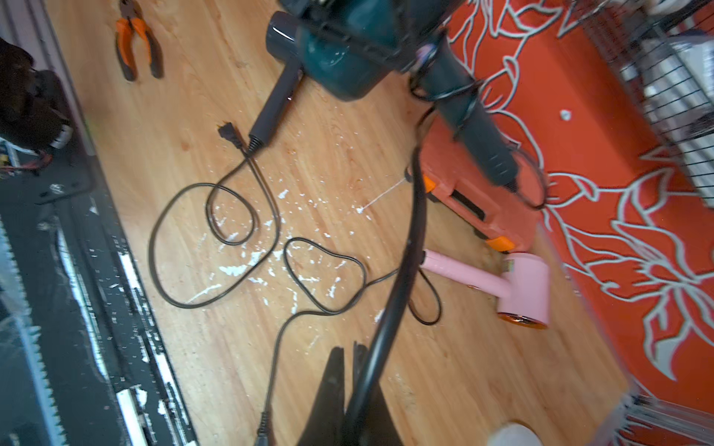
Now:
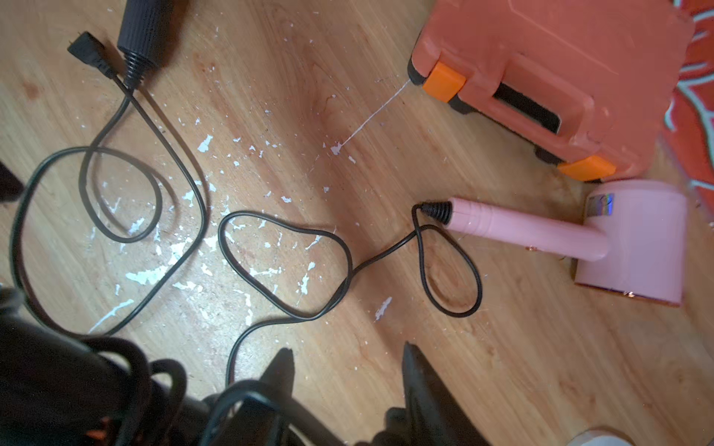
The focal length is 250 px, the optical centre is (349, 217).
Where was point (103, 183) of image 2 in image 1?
[217, 207]
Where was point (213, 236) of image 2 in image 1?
[279, 251]
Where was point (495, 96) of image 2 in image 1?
[451, 196]
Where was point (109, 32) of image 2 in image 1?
[237, 122]
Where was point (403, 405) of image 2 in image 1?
[388, 385]
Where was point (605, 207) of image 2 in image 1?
[509, 267]
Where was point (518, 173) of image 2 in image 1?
[464, 242]
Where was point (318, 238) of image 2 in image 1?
[344, 262]
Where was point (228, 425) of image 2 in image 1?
on the gripper
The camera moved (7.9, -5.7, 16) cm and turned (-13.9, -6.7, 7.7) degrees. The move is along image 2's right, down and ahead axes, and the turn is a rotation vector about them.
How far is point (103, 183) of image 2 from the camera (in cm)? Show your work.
Same point in image 1: (217, 207)
Lens distortion: small
Without the rotation = (217, 207) rotated by (13.9, 6.7, -7.7) degrees = (245, 163)
Parallax in x = 245 - 103 = 142 px
Pixels from centre = 245 - 349 = -104 px
Depth = (focal length × move right - pixels from centre × move ahead) / parallax = (250 × 7.9 - (-104) × 16) / 142 = (1975 - (-1664)) / 142 = 3639 / 142 = 25.6 cm
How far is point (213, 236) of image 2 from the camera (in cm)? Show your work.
Same point in image 1: (279, 251)
Lens distortion: small
Without the rotation = (279, 251) rotated by (13.9, 6.7, -7.7) degrees = (311, 197)
Parallax in x = 311 - 213 = 98 px
Pixels from centre = 311 - 349 = -38 px
Depth = (focal length × move right - pixels from centre × move ahead) / parallax = (250 × 7.9 - (-38) × 16) / 98 = (1975 - (-608)) / 98 = 2583 / 98 = 26.4 cm
